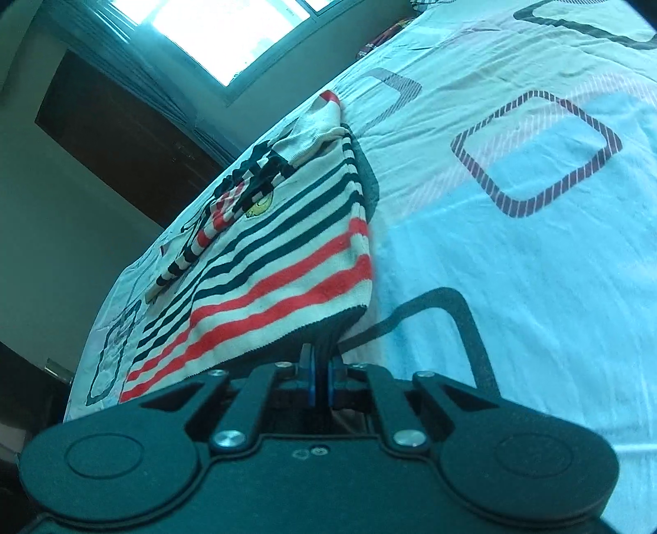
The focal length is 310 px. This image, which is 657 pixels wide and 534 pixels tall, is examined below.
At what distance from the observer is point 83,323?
155.9cm

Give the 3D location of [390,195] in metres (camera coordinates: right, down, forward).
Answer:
(0.052, -0.065, 0.223)

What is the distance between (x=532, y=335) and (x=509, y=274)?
3.4cm

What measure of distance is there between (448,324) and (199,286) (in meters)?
0.292

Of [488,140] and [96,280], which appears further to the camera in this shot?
[96,280]

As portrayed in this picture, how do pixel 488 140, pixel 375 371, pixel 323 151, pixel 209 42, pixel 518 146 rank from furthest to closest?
1. pixel 209 42
2. pixel 323 151
3. pixel 488 140
4. pixel 518 146
5. pixel 375 371

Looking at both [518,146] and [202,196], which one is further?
[202,196]

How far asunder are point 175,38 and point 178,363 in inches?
89.15

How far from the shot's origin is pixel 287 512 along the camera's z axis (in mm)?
39

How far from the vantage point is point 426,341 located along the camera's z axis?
140 millimetres

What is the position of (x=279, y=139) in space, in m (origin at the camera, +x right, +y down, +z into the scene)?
(-0.081, -0.270, 0.535)

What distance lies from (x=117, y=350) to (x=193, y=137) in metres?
1.793

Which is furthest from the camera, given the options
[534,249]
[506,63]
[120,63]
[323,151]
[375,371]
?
[120,63]

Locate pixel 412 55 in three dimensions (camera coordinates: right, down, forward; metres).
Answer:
(0.144, -0.356, 0.371)

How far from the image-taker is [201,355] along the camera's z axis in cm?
26.7

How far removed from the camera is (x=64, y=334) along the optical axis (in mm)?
1408

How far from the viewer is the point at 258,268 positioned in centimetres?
28.9

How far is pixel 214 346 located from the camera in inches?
10.04

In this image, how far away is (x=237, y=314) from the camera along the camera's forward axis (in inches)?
10.13

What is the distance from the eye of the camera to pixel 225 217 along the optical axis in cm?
41.4

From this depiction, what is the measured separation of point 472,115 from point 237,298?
10.46 inches

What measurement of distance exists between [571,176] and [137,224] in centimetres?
275.1
